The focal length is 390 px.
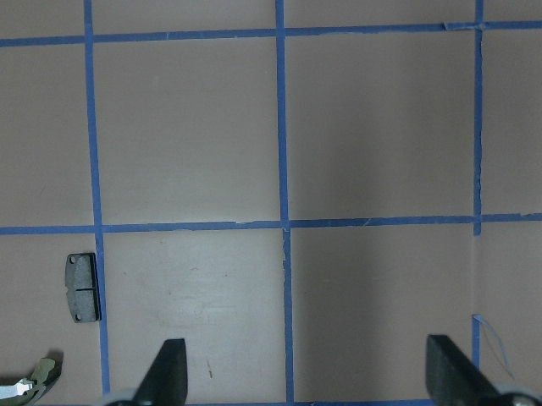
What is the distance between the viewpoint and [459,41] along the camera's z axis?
1.593ft

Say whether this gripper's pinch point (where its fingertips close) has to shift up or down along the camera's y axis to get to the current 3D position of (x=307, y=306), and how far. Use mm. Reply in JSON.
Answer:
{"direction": "down", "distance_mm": 75}

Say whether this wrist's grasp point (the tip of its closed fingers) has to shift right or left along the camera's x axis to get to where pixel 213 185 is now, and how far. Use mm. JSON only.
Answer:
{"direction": "left", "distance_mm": 88}

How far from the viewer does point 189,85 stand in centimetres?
49.4

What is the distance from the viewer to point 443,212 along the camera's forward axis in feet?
1.64

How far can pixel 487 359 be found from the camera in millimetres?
508

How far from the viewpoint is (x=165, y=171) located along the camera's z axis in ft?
1.64

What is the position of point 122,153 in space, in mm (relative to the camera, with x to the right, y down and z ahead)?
(-192, -65, 500)

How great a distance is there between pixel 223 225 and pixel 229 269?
2.27 inches

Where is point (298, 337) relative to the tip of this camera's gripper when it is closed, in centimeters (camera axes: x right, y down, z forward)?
(2.0, 11.6, 35.0)

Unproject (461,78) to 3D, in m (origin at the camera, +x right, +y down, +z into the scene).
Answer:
(0.234, -0.158, 0.488)

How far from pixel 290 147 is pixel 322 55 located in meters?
0.12

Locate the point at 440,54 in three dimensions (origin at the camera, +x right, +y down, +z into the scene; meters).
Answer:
(0.208, -0.186, 0.487)

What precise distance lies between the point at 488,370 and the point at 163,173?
491 mm

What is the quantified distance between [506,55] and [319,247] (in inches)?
13.13

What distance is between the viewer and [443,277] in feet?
1.65

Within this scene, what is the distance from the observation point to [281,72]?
0.49 meters

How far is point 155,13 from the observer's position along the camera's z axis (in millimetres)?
489

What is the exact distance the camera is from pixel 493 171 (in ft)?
1.62

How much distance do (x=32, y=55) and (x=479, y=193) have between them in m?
0.59

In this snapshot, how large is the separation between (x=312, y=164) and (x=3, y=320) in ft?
1.49

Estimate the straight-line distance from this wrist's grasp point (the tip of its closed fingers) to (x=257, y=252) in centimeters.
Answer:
34.6
